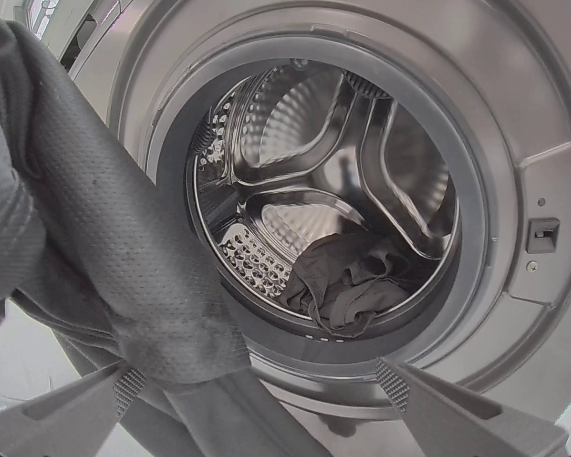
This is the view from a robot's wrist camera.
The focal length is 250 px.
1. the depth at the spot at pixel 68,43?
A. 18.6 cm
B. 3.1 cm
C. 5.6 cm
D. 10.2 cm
A.
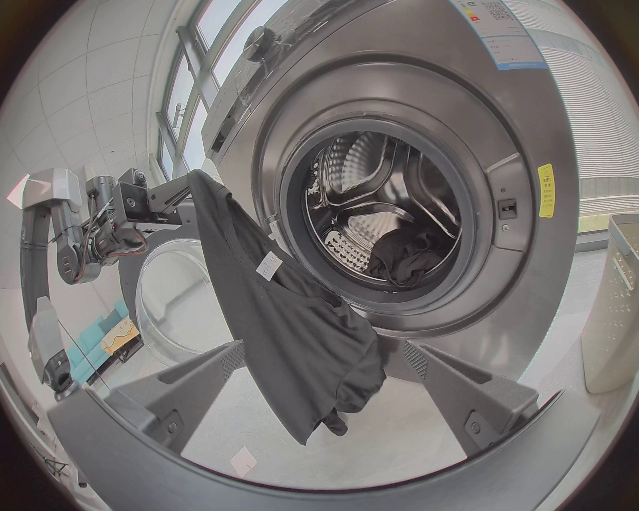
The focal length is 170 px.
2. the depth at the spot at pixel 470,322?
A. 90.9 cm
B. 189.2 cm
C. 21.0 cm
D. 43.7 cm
C.
